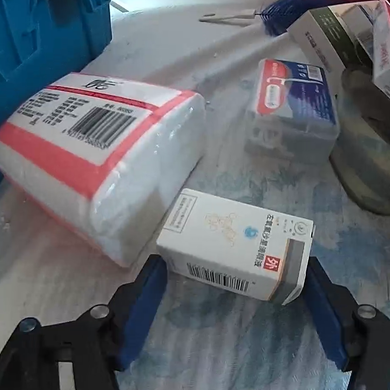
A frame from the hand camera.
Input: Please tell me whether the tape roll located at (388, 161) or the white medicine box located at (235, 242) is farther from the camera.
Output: tape roll
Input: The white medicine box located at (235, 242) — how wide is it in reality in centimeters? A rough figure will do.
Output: 4
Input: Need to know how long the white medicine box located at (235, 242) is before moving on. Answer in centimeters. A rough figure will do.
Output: 6
